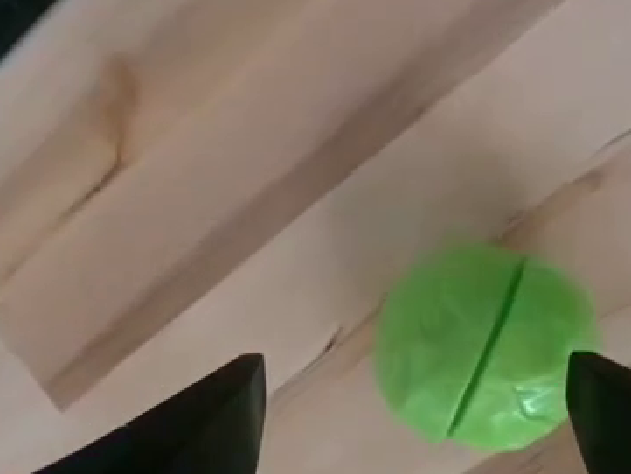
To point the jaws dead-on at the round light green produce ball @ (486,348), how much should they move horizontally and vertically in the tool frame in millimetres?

Right by 14 millimetres; up by 0 millimetres

